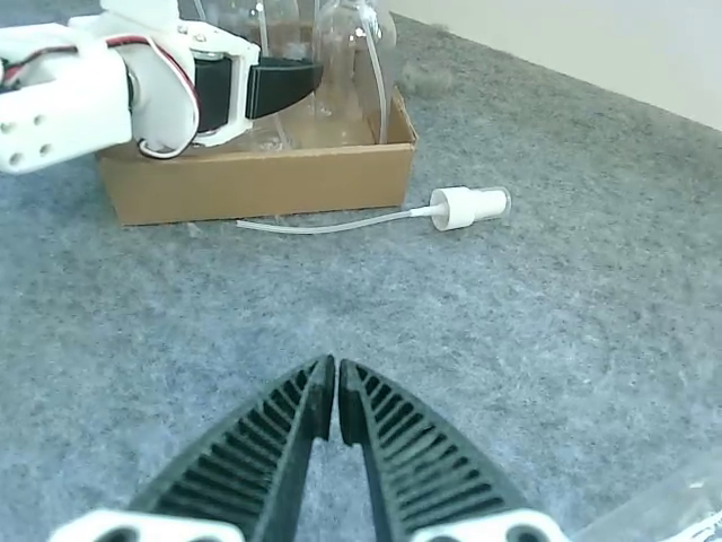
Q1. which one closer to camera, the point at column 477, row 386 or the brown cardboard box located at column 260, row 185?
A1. point at column 477, row 386

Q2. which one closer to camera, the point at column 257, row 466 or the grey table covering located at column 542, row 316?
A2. point at column 257, row 466

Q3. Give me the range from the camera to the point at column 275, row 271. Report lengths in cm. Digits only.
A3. 25.3

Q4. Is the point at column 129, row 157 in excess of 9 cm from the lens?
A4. yes

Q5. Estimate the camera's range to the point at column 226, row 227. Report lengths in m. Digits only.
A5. 0.270

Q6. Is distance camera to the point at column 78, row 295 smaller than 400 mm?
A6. yes

